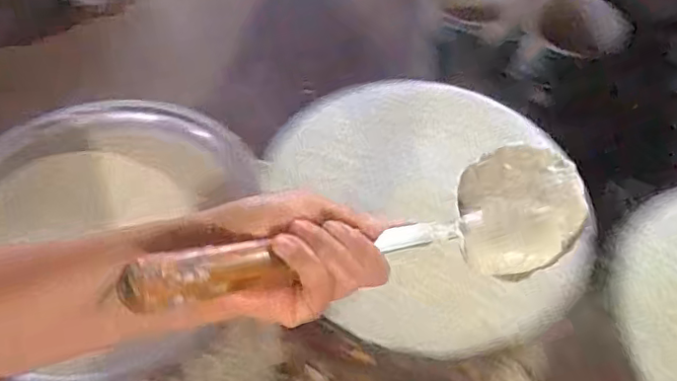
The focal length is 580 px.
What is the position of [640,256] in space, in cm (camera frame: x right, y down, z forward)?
(36.0, 7.8, 69.4)

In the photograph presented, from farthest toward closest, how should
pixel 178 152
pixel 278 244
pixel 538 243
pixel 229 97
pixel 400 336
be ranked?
pixel 229 97, pixel 178 152, pixel 400 336, pixel 538 243, pixel 278 244

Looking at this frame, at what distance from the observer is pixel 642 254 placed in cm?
69.5

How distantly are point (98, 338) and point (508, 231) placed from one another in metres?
0.29

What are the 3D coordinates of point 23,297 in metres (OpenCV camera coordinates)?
(-0.184, 0.062, 0.339)

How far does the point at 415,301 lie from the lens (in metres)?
0.64

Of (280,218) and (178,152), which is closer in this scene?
(280,218)

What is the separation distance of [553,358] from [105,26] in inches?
90.44

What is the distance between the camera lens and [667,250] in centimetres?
69.9

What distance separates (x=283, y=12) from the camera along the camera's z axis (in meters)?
2.26

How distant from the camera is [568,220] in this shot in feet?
1.46

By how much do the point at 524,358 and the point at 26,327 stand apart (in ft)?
2.44

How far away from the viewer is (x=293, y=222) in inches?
13.49

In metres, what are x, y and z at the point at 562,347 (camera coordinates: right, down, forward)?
(0.332, 0.234, 0.865)

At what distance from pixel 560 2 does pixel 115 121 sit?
138.8cm

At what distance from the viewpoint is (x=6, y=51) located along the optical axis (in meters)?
2.37

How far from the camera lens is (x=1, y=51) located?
7.737 ft

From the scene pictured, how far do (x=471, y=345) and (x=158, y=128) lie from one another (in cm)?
65.5

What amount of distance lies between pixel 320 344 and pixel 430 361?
0.559 feet

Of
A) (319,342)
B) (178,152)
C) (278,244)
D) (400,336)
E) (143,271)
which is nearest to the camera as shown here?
(143,271)

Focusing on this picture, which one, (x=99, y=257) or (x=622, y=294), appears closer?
(x=99, y=257)

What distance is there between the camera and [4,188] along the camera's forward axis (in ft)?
3.32
